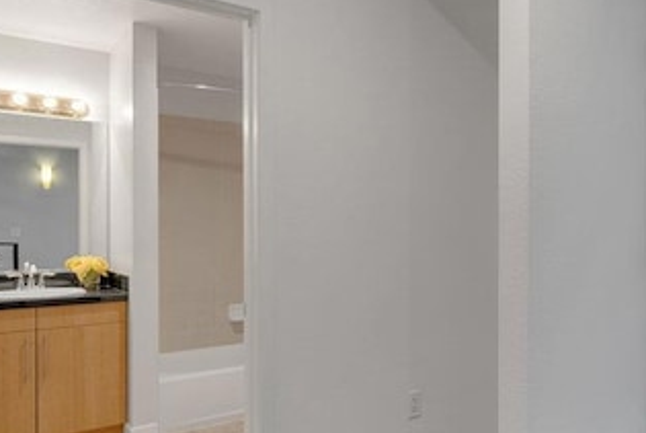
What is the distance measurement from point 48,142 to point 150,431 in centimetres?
199

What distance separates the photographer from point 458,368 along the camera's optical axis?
9.18 feet

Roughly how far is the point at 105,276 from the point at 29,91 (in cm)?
126

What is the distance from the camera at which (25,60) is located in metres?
4.16

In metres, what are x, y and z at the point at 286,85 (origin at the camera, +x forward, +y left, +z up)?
(2.35, 0.12, 0.50)

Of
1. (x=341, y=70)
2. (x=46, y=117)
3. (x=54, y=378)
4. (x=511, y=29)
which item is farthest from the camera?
(x=46, y=117)

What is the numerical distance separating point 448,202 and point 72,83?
2795mm

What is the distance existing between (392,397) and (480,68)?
163cm

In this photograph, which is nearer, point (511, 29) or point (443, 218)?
point (511, 29)

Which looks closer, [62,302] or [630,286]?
[630,286]

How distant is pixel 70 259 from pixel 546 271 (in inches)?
129

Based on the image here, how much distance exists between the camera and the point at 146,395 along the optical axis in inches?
146

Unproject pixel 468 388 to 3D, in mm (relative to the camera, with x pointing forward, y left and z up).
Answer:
(2832, -719, -842)

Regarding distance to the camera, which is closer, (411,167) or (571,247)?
(571,247)

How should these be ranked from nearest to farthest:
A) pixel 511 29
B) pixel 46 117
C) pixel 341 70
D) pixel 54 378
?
pixel 511 29, pixel 341 70, pixel 54 378, pixel 46 117

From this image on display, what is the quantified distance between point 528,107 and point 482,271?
3.89ft

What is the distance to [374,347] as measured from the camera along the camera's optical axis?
2538mm

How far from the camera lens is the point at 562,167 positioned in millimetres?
1979

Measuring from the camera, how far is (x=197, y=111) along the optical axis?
458 cm

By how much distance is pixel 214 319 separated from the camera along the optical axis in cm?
446

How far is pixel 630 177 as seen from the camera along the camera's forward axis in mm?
2185

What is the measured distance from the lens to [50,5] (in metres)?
3.55

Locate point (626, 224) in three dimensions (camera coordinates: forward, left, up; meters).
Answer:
(2.17, -1.18, -0.03)
